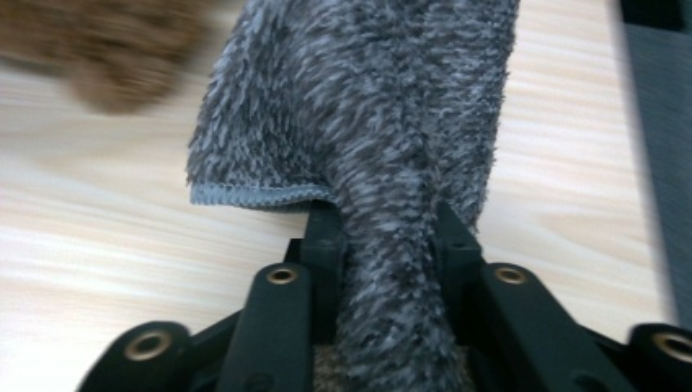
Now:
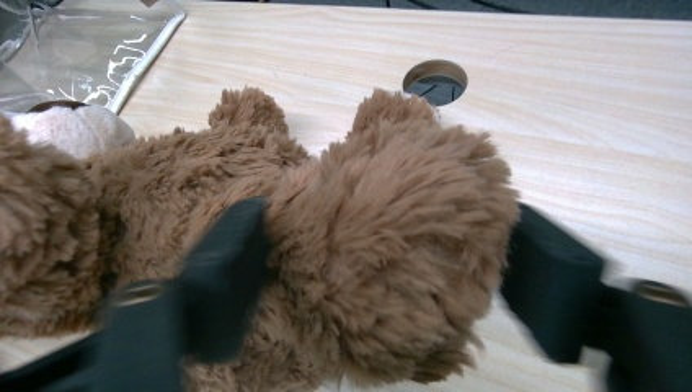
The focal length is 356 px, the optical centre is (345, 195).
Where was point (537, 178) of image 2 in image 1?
out of view
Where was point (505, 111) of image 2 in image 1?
out of view
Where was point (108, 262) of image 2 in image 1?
out of view
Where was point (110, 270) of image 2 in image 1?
out of view
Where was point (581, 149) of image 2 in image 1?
out of view
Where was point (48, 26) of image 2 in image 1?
out of view
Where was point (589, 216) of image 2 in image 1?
out of view
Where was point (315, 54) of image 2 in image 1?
out of view
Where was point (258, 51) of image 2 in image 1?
out of view
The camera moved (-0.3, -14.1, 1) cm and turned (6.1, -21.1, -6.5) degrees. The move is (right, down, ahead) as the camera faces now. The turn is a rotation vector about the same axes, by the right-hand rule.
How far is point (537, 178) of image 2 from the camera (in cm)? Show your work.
In image 1: out of view, so can't triangulate
Estimated depth ≈ 22.5 cm
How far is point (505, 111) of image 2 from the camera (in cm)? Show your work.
In image 1: out of view, so can't triangulate
Estimated depth ≈ 25.3 cm
